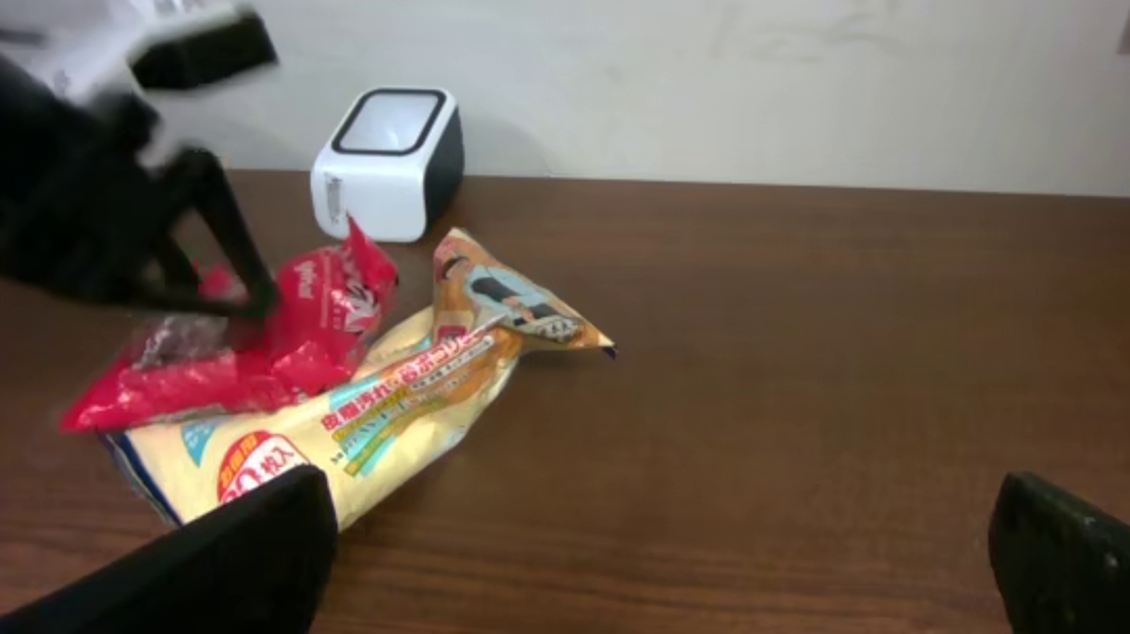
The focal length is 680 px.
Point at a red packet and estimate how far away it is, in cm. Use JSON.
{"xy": [272, 334], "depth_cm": 32.3}
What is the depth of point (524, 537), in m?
0.291
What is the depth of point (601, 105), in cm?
59.6
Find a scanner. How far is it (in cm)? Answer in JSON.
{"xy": [388, 155], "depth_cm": 50.5}
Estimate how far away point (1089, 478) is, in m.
0.320
